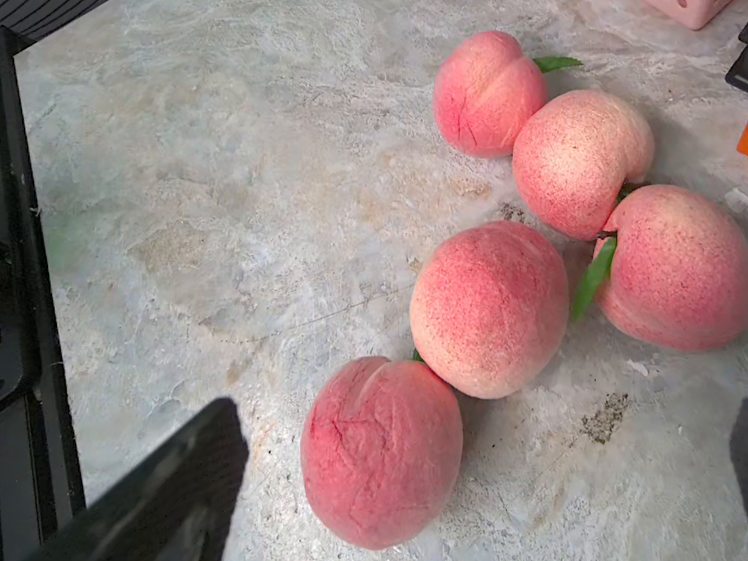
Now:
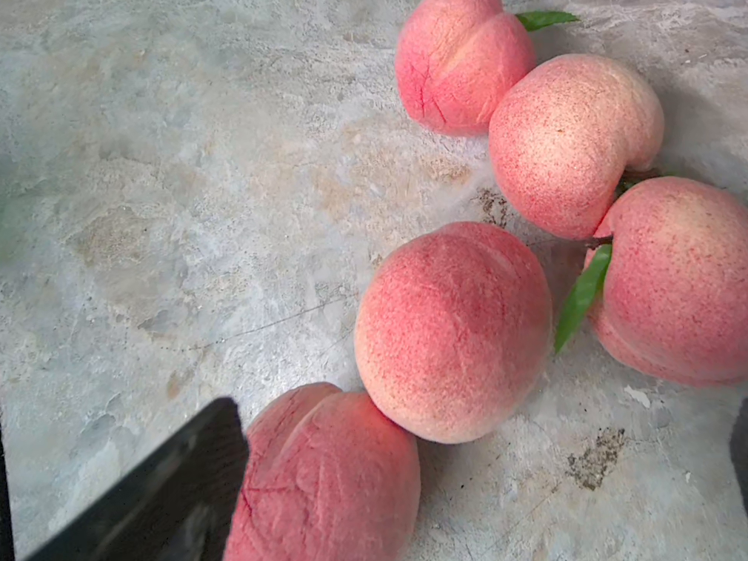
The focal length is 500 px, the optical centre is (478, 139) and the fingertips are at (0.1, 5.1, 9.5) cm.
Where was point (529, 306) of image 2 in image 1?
[554, 282]
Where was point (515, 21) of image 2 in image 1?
[532, 64]
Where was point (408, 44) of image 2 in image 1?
[448, 80]
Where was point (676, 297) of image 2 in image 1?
[668, 269]
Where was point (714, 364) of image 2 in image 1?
[698, 323]
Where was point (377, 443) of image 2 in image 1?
[433, 393]
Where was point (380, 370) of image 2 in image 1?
[438, 330]
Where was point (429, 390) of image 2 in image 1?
[480, 343]
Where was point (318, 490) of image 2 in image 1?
[392, 423]
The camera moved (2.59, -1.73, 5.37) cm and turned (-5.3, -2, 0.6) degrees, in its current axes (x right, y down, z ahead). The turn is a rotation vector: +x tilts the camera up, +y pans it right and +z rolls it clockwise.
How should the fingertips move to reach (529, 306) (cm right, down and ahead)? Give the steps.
In image 1: (554, 282)
Lens distortion: small
Without the rotation = (554, 282) rotated by (5.3, 2, -0.6) degrees = (571, 233)
Shift in y = 233 − 306 = -73 px
Pixels from centre = 233 − 139 = 94 px
Depth = (focal length × move down − pixels from centre × move ahead) / shift = (500 × (-1.73) − 94 × 5.37) / (-73) = (-865 − 504.78) / (-73) = -1369.78 / (-73) = 18.8 cm
Right of the camera ≈ 1.9 cm
Down from the camera ≈ 5.9 cm
Offset = (right, down, depth) − fingertips = (1.9, 5.9, 18.8) − (0.1, 5.1, 9.5) = (1.8, 0.8, 9.3) cm
If I closed now, would that point be between the fingertips? no
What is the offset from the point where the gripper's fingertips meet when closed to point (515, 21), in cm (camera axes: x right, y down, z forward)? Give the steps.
In image 1: (532, 64)
Lens distortion: small
Without the rotation = (532, 64) rotated by (5.3, 2, -0.6) degrees = (550, 15)
Shift in x = 550 − 515 = 35 px
Pixels from centre = 550 − 478 = 72 px
Depth = (focal length × move right − pixels from centre × move ahead) / shift = (500 × 2.59 − 72 × 5.37) / 35 = (1295 − 386.64) / 35 = 908.36 / 35 = 26.0 cm
Right of the camera ≈ 1.9 cm
Down from the camera ≈ -5.7 cm
Offset = (right, down, depth) − fingertips = (1.9, -5.7, 26.0) − (0.1, 5.1, 9.5) = (1.8, -10.8, 16.5) cm
If I closed now, would that point be between the fingertips? no
